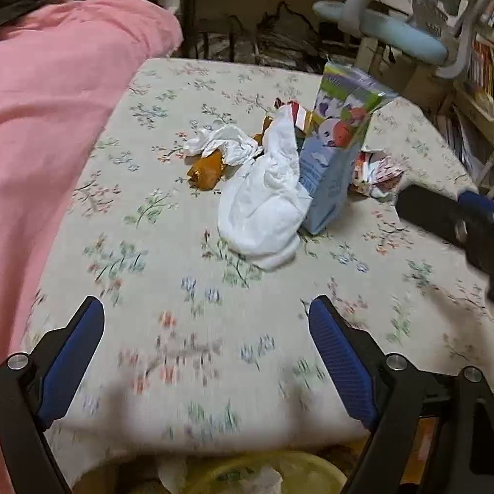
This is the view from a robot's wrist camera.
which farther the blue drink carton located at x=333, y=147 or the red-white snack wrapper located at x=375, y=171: red-white snack wrapper
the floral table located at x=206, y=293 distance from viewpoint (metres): 0.19
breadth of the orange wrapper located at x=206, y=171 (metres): 0.03
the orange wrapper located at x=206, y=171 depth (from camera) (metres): 0.25
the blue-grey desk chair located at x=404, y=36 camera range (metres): 0.52
